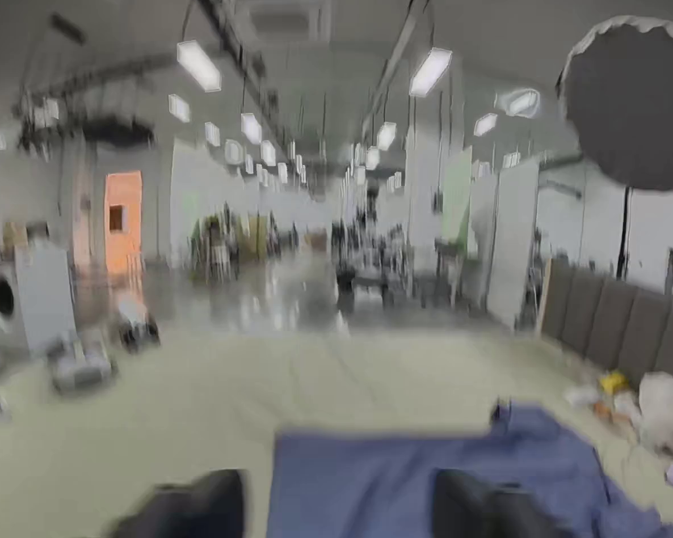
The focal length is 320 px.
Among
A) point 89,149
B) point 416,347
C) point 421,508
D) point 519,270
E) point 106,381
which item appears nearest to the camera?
point 421,508

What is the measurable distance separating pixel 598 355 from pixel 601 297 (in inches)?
8.54

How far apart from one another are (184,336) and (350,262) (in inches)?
139.37

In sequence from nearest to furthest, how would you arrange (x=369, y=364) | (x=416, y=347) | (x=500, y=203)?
1. (x=369, y=364)
2. (x=416, y=347)
3. (x=500, y=203)

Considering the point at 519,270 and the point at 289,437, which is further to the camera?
the point at 519,270

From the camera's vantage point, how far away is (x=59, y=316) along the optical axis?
6.558 ft

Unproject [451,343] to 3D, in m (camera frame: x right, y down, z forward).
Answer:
(0.437, 0.271, 1.145)

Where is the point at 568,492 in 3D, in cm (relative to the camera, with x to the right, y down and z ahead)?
(40.8, 36.0, 36.1)

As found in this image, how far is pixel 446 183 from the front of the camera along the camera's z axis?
476.2 centimetres

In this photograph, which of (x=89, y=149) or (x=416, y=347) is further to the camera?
(x=89, y=149)

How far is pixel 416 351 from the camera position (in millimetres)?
1044

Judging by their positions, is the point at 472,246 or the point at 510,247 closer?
the point at 510,247

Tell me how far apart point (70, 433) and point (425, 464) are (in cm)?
70.3

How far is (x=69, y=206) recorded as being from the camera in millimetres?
5582

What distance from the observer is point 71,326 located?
2140 mm

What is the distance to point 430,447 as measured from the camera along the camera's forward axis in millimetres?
516

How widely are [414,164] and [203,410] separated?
6347mm

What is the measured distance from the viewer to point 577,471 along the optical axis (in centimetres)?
40.7

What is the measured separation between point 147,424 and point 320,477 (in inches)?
14.79

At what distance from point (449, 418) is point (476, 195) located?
13.589 ft

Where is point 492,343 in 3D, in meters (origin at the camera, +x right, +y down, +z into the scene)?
(0.618, 0.275, 1.147)

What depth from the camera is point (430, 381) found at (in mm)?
813

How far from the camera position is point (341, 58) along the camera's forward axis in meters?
6.199
